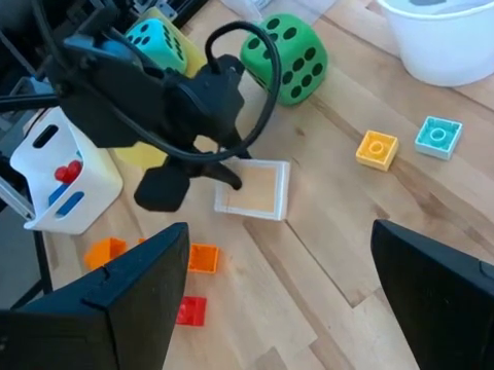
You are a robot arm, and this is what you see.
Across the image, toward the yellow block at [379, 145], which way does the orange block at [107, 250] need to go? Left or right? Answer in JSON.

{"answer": "right"}

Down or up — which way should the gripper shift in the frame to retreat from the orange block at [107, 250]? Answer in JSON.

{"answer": "up"}

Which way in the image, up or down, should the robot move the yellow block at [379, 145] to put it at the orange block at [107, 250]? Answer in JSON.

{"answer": "down"}

